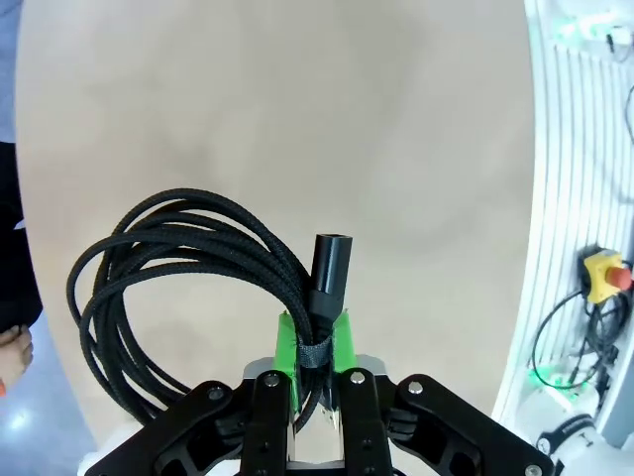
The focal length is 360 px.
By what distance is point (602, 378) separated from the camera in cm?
60.8

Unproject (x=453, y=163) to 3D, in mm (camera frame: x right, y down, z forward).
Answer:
(139, -83, 341)

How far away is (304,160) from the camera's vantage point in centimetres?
33.5

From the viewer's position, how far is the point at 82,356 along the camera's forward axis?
1.265ft

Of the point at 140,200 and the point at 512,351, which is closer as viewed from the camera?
the point at 140,200

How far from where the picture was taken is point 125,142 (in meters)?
0.321

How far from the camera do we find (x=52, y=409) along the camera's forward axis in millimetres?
1488

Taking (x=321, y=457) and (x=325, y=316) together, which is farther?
(x=321, y=457)

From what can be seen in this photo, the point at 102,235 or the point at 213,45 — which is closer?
the point at 213,45

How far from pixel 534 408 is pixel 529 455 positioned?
690mm

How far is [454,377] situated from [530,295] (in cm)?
26.0

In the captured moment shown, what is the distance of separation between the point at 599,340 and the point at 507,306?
417 millimetres

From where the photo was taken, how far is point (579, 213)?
51.7cm

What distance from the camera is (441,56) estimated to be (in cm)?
31.1

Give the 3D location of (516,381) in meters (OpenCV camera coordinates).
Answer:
(0.399, 0.272, 0.602)

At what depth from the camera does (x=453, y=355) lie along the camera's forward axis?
0.401m

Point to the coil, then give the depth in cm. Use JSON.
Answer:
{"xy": [189, 288], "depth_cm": 36.5}

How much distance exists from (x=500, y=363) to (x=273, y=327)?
29.5 cm
